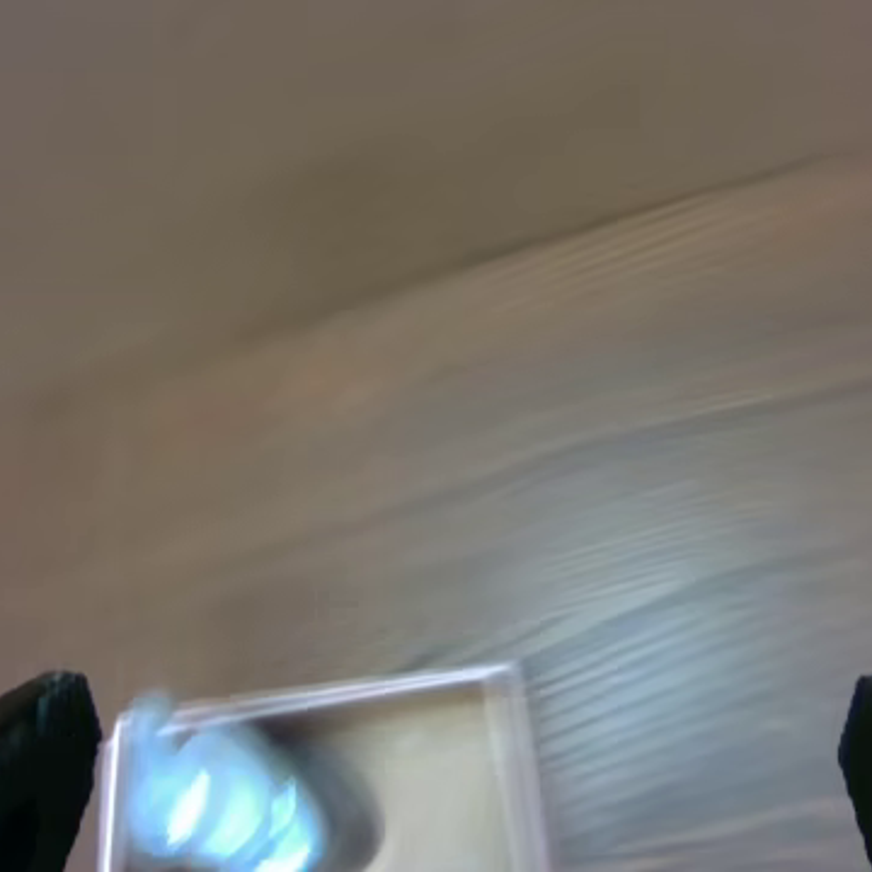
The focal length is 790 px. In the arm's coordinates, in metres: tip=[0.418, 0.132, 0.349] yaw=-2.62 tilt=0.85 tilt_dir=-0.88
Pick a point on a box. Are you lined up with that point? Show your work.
Box: pixel (427, 730)
Where the gripper would land if lowered vertically: (588, 759)
Gap right in the image ~ -0.087 m
Gap up in the image ~ 0.014 m
Image right, in the arm's axes = (cos(yaw), sin(yaw)) = (cos(-2.62), sin(-2.62)) = (-0.867, -0.498)
Image up, in the arm's axes = (-sin(yaw), cos(yaw)) = (0.498, -0.867)
Move = gap right * image right + gap up * image up = -0.087 * (-0.867, -0.498) + 0.014 * (0.498, -0.867) = (0.082, 0.031) m
Target = tip + move = (0.418, 0.132) + (0.082, 0.031) = (0.500, 0.163) m
Length of the move = sqrt(0.082**2 + 0.031**2) = 0.088 m
Lined up (within 0.02 m)? 0.088 >= 0.02, so no
